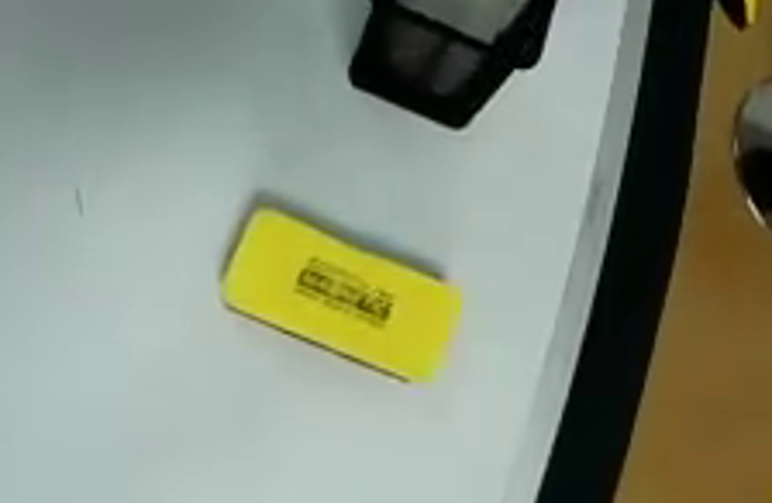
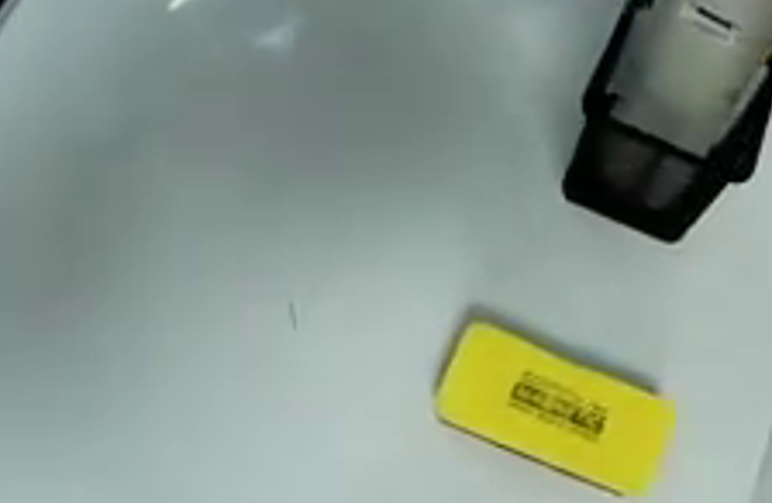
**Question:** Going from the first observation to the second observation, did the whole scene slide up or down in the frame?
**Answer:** Down.

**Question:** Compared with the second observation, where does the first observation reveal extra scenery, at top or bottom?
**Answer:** Bottom.

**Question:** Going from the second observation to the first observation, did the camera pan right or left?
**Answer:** Right.

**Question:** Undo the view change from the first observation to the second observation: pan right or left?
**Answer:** Right.

